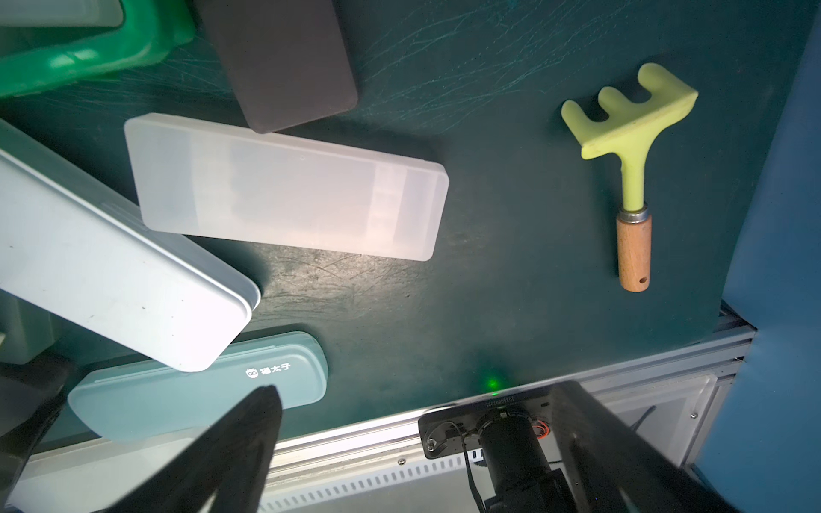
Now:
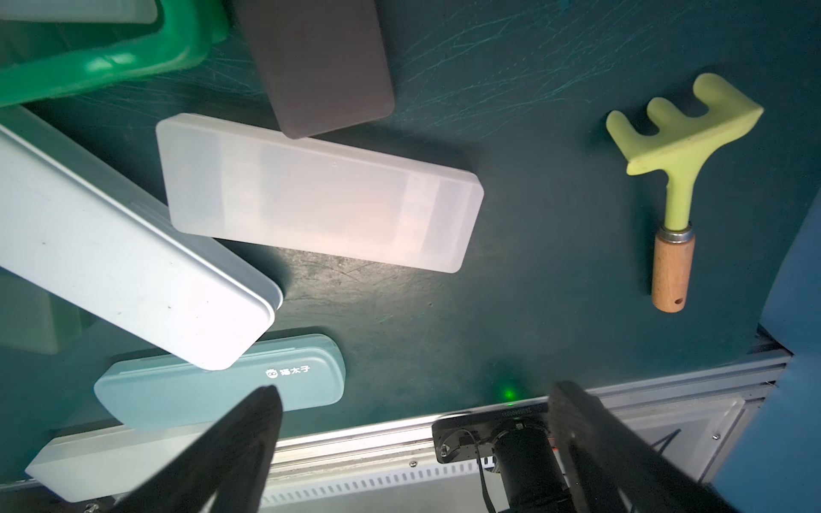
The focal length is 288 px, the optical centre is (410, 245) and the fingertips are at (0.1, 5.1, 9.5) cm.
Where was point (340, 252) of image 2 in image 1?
[313, 245]
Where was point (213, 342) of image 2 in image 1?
[191, 343]
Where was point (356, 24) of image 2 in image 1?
[316, 22]
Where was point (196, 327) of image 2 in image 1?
[172, 327]
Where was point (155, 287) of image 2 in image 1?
[128, 287]
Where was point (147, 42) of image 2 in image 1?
[109, 39]
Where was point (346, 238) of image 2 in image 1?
[318, 231]
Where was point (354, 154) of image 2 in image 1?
[322, 148]
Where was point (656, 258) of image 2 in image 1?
[618, 240]
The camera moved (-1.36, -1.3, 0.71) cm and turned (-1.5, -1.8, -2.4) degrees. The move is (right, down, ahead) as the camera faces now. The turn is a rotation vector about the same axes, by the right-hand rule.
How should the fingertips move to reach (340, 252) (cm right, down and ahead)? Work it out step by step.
Match in image 1: (313, 245)
Lens distortion: small
Corrected for the turn = (313, 245) rotated by (1.5, 1.8, 2.4) degrees = (323, 234)
Parallax in y = 234 - 252 = -18 px
Pixels from centre = 234 - 245 = -11 px
Depth = (focal length × move down - pixels from centre × move ahead) / parallax = (288 × (-1.3) - (-11) × 0.71) / (-18) = (-374.4 - (-7.81)) / (-18) = -366.59 / (-18) = 20.4 cm
Right of the camera = (x - centre x) × depth / focal length = (340 - 410) × 20.4 / 288 = -5.0 cm
Down from the camera = (y - centre y) × depth / focal length = (252 - 245) × 20.4 / 288 = 0.5 cm
Offset = (right, down, depth) - fingertips = (-5.0, 0.5, 20.4) - (0.1, 5.1, 9.5) = (-5.1, -4.6, 10.9) cm
Between the fingers? no
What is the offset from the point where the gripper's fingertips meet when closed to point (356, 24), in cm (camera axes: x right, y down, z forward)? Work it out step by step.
Match in image 1: (316, 22)
Lens distortion: small
Corrected for the turn = (316, 22) rotated by (1.5, 1.8, 2.4) degrees = (334, 8)
Parallax in x = 334 - 356 = -22 px
Pixels from centre = 334 - 410 = -76 px
Depth = (focal length × move right - pixels from centre × move ahead) / parallax = (288 × (-1.36) - (-76) × 0.71) / (-22) = (-391.68 - (-53.96)) / (-22) = -337.72 / (-22) = 15.4 cm
Right of the camera ≈ -2.9 cm
Down from the camera ≈ -11.0 cm
Offset = (right, down, depth) - fingertips = (-2.9, -11.0, 15.4) - (0.1, 5.1, 9.5) = (-3.0, -16.1, 5.9) cm
Between the fingers? no
